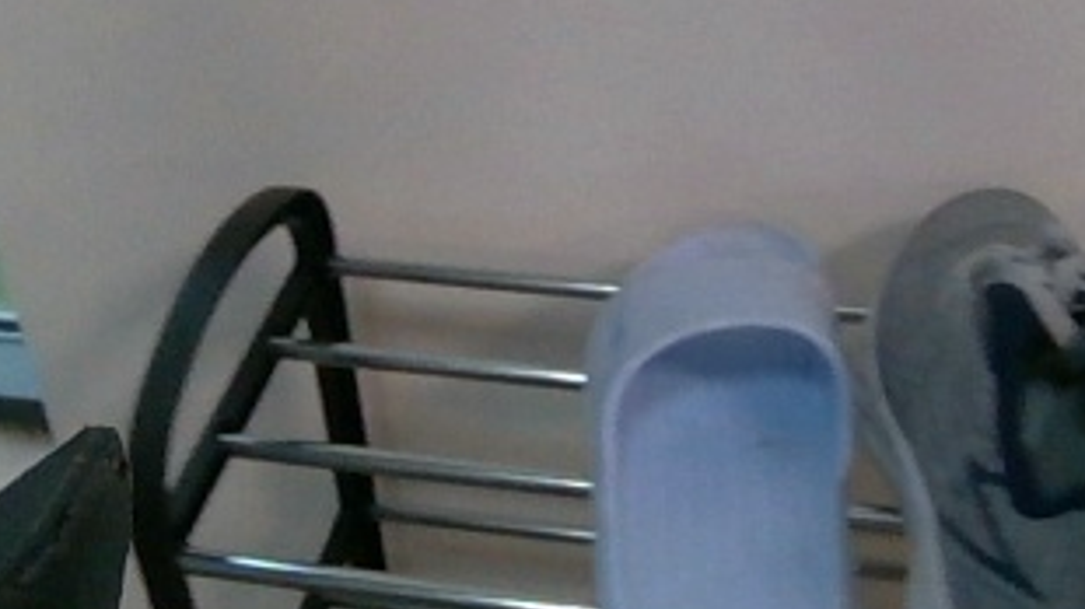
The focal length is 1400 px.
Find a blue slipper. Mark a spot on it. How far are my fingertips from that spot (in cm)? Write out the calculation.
Where the fingertips would meet: pixel (705, 480), depth: about 10.0 cm
Blue slipper: pixel (726, 488), depth: about 49.0 cm
Forward = object depth - fingertip depth = 49.0 - 10.0 = 39.0 cm
Right of the fingertips: about 3.8 cm
Down from the fingertips: about 9.0 cm
Total distance = sqrt(forward^2 + right^2 + down^2) = sqrt(39.0^2 + 3.8^2 + 9.0^2) = 40.2 cm
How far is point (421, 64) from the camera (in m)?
0.620
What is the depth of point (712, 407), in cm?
51.2
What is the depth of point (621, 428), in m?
0.505
